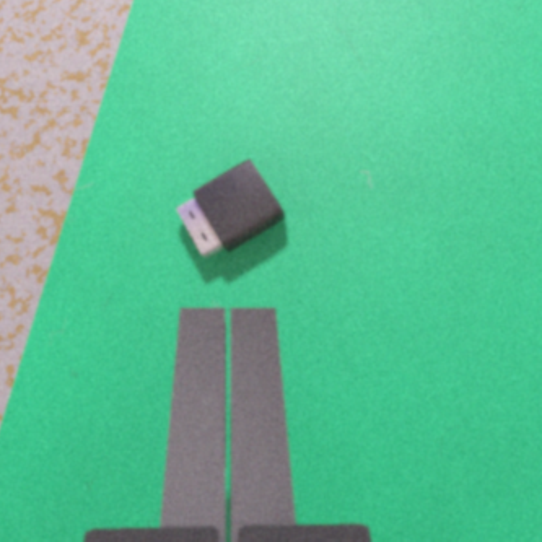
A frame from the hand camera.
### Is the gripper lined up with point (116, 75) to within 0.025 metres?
no

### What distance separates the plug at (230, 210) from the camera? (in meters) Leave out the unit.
0.175

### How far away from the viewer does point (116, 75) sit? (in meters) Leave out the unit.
0.211

